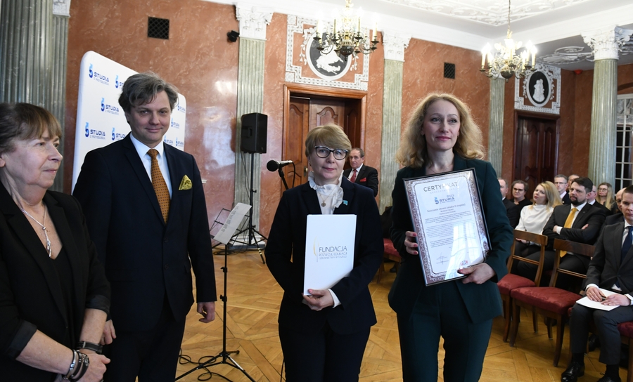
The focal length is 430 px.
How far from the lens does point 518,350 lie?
3.49 m

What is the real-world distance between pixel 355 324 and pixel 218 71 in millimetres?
5965

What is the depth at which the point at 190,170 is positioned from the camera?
186 centimetres

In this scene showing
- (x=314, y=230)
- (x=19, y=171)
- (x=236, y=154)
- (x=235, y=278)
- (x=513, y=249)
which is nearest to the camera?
(x=19, y=171)

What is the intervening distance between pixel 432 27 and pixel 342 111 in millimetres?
2374

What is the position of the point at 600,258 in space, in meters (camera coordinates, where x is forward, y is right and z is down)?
(3.26, 2.13, 0.51)

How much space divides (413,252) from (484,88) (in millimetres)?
8260

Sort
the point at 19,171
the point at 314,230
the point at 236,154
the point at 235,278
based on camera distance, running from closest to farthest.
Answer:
the point at 19,171 → the point at 314,230 → the point at 235,278 → the point at 236,154

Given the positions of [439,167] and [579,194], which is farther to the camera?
[579,194]

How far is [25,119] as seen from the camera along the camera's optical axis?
4.01 ft

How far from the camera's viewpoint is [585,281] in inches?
129

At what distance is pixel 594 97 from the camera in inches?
293

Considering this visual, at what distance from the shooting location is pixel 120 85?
10.9 feet

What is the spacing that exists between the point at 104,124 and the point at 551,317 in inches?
144

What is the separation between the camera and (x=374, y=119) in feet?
25.9

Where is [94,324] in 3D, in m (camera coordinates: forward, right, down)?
(1.35, -0.69, 0.42)

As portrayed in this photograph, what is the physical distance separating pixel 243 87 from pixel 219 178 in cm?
151

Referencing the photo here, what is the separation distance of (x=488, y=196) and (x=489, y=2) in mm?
6806

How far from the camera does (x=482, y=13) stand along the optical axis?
302 inches

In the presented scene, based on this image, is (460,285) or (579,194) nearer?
(460,285)

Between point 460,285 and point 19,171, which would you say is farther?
point 460,285

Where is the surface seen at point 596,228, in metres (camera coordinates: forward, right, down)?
(4.35, 2.82, 0.38)

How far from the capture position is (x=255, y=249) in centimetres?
679
